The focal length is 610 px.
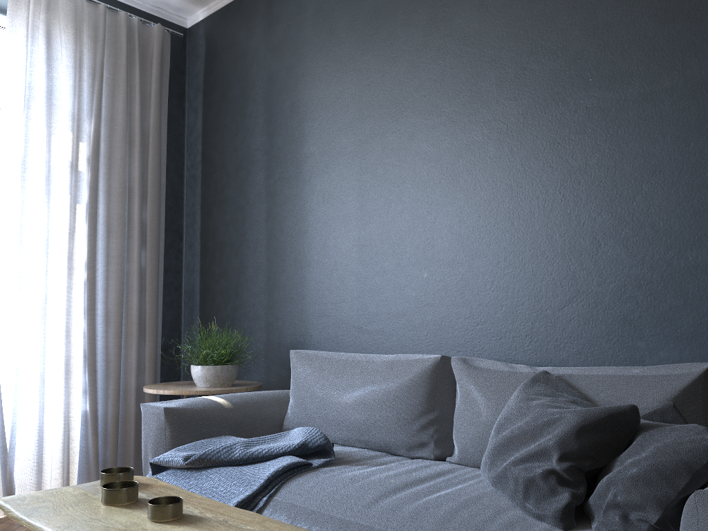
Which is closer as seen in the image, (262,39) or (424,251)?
(424,251)

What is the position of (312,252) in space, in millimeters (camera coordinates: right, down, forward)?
(-216, -122, 3213)

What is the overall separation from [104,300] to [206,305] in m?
0.62

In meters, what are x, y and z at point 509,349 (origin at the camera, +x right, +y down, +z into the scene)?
(0.61, 0.29, 2.41)

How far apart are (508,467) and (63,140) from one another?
9.50ft

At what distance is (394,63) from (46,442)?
2.59m

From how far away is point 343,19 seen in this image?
124 inches

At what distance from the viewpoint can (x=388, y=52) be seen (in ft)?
9.62

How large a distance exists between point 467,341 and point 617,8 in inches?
53.6

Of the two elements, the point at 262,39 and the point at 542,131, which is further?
the point at 262,39

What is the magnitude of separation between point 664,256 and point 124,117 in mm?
2957

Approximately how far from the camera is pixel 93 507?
121 cm

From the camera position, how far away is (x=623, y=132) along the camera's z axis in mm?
2159

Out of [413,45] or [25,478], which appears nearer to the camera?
[413,45]

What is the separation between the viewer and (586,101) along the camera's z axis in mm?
2256

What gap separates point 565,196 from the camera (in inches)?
90.2

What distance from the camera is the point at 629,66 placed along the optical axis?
2.16 metres

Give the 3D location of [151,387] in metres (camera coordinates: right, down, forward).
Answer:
(-1.01, 0.56, 3.04)

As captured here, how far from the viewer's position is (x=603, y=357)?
85.1 inches

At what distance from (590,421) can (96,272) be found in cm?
280

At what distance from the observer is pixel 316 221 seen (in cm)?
321

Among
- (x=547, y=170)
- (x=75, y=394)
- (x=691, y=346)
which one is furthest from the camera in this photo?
(x=75, y=394)

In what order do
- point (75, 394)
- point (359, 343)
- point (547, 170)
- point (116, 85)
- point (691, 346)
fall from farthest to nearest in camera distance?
point (116, 85) → point (75, 394) → point (359, 343) → point (547, 170) → point (691, 346)
